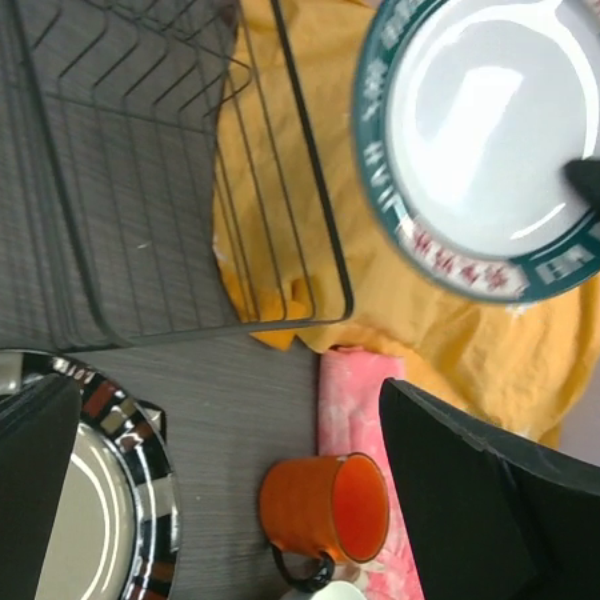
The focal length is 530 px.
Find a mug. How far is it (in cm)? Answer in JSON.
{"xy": [323, 503], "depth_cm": 42.0}
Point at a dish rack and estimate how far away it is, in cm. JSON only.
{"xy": [119, 86], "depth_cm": 46.7}
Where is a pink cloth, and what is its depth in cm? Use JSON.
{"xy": [352, 374], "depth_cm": 56.6}
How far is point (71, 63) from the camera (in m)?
0.431
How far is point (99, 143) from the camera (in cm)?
43.6
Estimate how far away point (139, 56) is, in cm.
49.3
